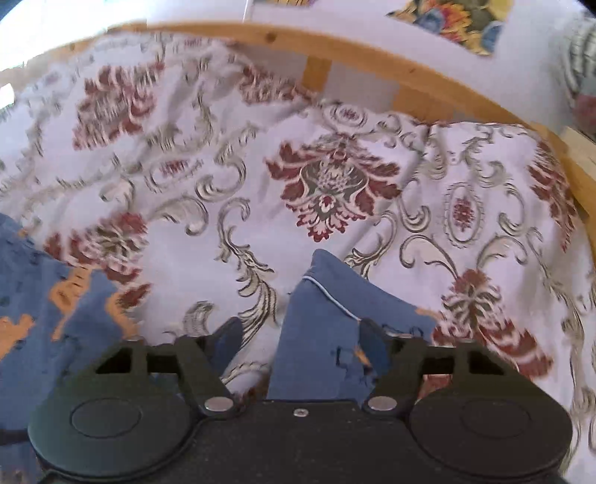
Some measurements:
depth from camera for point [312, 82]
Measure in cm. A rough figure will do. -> about 48 cm
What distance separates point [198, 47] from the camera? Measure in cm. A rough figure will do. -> about 37 cm
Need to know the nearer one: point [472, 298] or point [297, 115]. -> point [472, 298]
